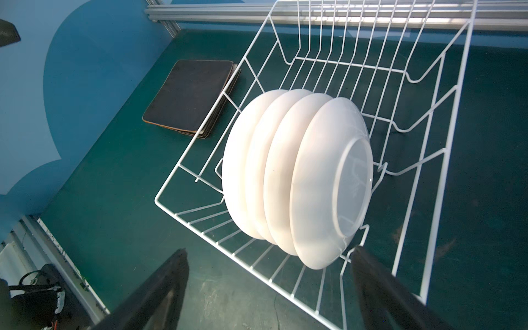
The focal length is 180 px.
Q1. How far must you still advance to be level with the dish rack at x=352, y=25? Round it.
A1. It's 0.39 meters.

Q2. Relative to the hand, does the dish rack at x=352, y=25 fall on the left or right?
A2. Easy: right.

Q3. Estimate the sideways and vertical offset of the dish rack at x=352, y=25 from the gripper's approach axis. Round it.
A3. It's 0.19 meters to the right and 0.13 meters up.

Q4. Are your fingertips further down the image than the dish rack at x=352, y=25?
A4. Yes.

